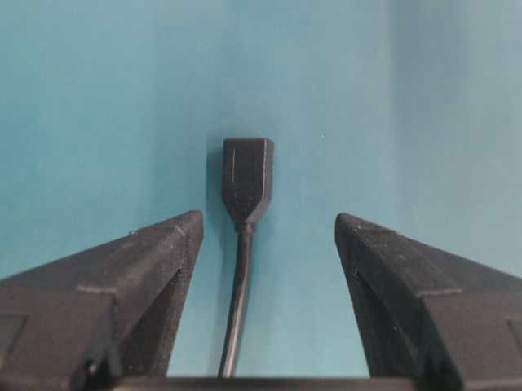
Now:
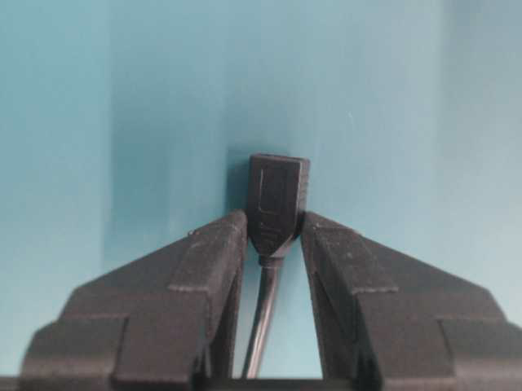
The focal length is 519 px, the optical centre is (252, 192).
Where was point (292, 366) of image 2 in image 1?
[305, 351]
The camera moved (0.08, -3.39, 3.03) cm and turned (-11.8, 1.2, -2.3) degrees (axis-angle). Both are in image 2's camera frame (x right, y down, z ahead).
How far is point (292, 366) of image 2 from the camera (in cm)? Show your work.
Match in image 1: (305, 351)
Lens distortion: small
Corrected for the turn = (305, 351) rotated by (11.8, -1.2, 2.3) degrees = (288, 241)
Disparity in y = 241 - 366 = -125 px
Pixels from centre = 241 - 192 = 49 px
Depth = (focal length × move down - pixels from centre × move ahead) / disparity = (519 × (-3.39) - 49 × 3.03) / (-125) = (-1759.41 - 148.47) / (-125) = -1907.88 / (-125) = 15.3 cm
